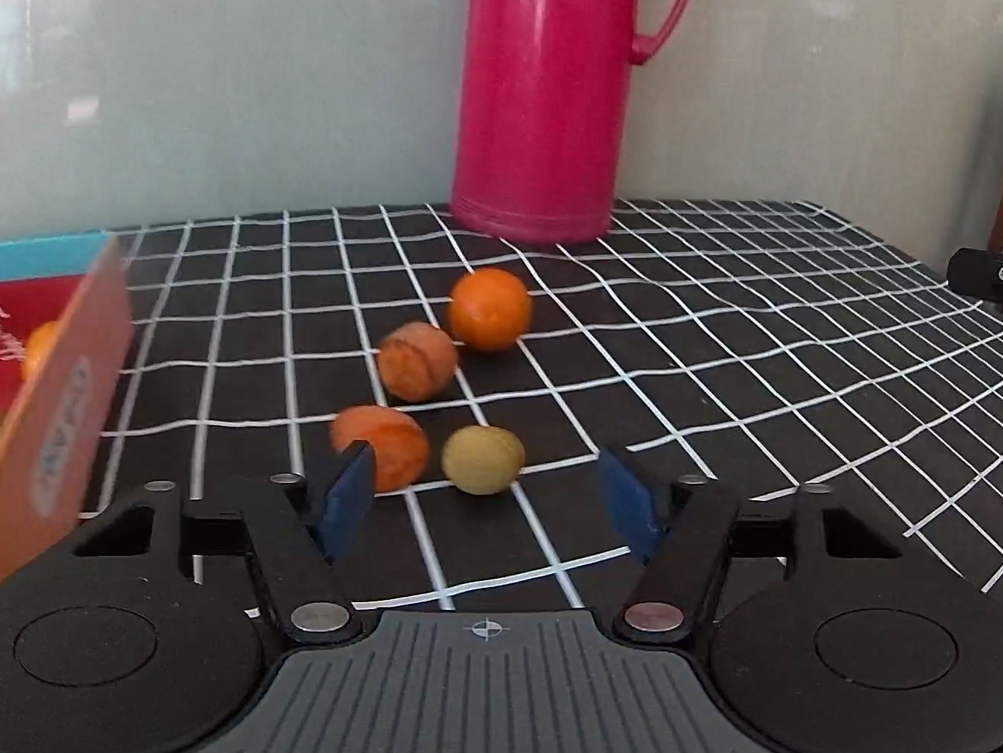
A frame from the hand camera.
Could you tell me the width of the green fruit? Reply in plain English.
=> Around 28 millimetres, I'd say.
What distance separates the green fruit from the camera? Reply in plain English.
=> I'd say 184 millimetres.
